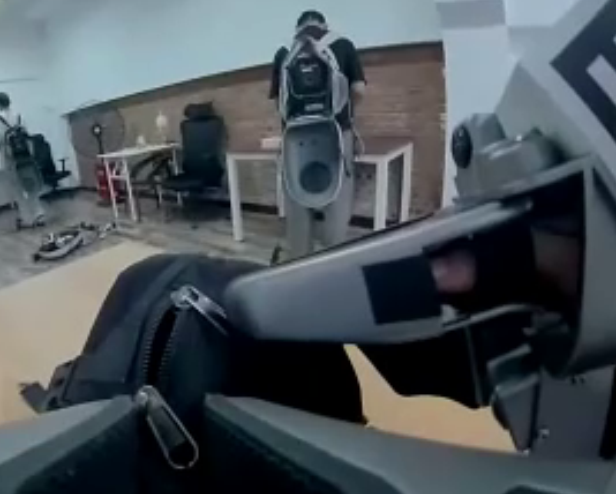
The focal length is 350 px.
### The point at (40, 24) — depth?
A. 3.8 m
B. 6.2 m
A

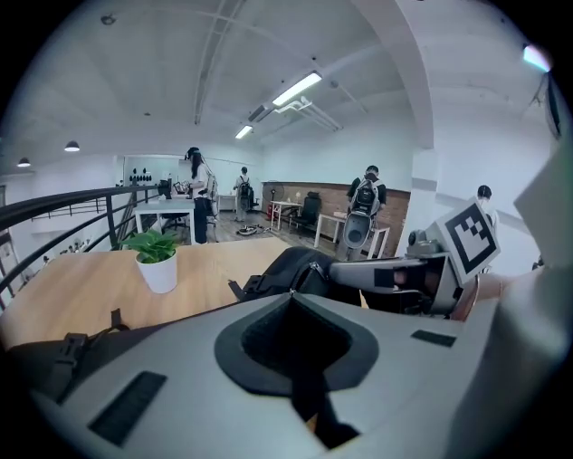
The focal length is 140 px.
### The point at (375, 146) — depth?
A. 2.2 m
B. 1.0 m
A

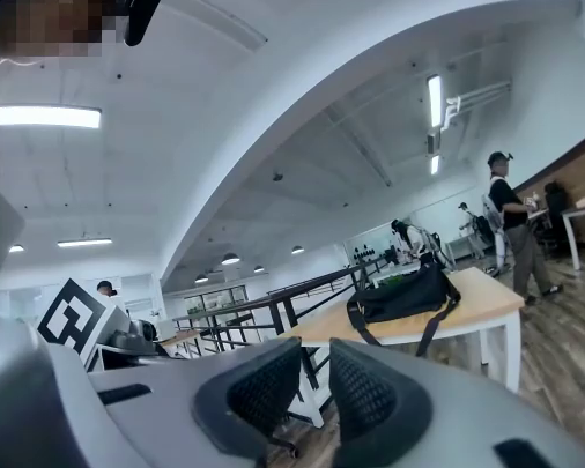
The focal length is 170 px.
### The point at (199, 175) — depth?
A. 1.3 m
B. 2.1 m
C. 0.8 m
D. 0.5 m
B

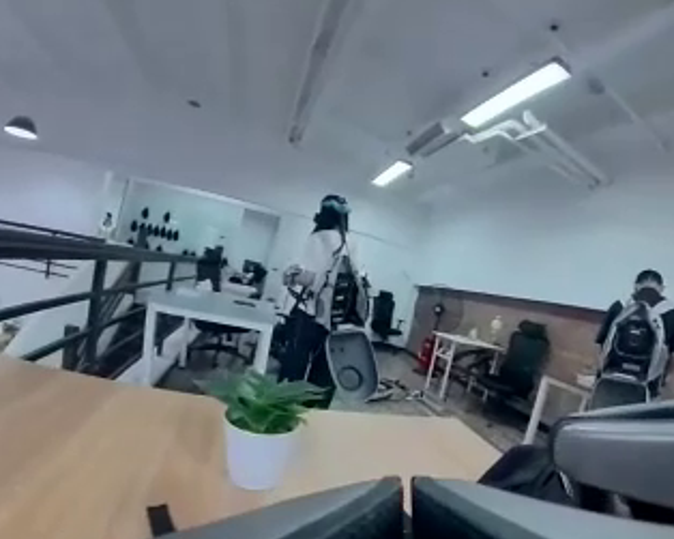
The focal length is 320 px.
### The point at (258, 357) — depth?
A. 0.6 m
B. 1.1 m
C. 3.6 m
D. 2.0 m
D

